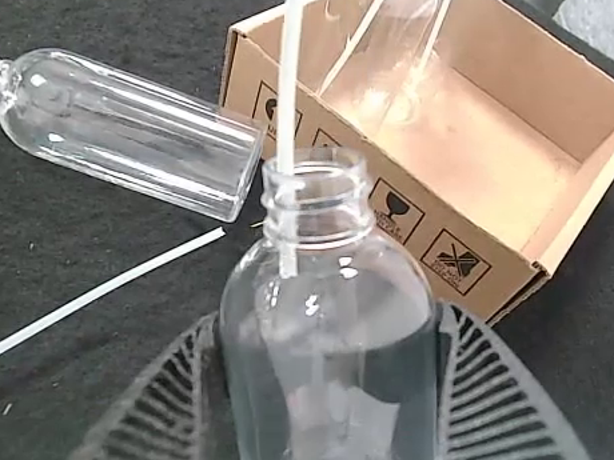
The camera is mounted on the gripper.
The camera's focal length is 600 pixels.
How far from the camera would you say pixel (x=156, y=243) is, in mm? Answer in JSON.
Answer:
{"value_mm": 230}
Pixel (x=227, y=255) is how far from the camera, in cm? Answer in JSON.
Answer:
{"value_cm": 23.5}
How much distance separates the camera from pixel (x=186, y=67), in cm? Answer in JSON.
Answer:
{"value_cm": 28.5}
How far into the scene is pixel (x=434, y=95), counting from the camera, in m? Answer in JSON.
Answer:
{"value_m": 0.328}
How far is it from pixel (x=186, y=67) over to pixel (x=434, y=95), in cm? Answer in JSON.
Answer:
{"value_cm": 13.2}
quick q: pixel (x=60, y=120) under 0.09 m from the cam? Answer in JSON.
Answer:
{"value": false}
